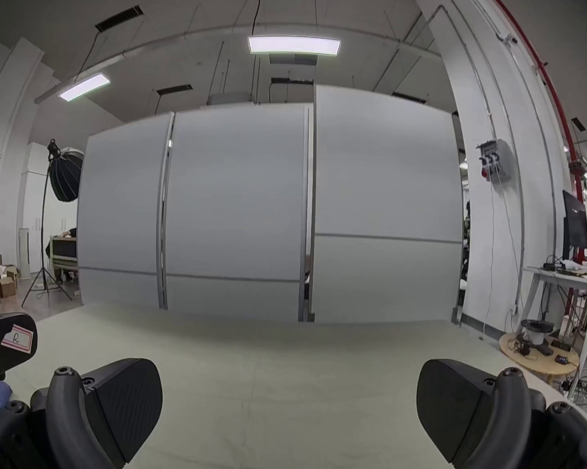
> what depth is the spot at pixel 297,99 at
Answer in a sentence.
It's roughly 6.98m from the lens.
> Can you measure the spot at pixel 442,182 to the spot at pixel 294,267? Tell me briefly.
Best guess: 1.27m.
> how far is it the spot at pixel 102,192 to the spot at pixel 261,278
Tell me briefly.
approx 1.49m
> how far is it the spot at pixel 312,451 to the spot at pixel 315,125
Answer in a sentence.
It comes to 1.64m.
> Tell me the distance between the camera and the spot at pixel 294,267. Tell me briefly.
Maybe 1.44m.
> Answer this for the image: the spot at pixel 312,451 closer to the camera than the spot at pixel 315,125?
yes
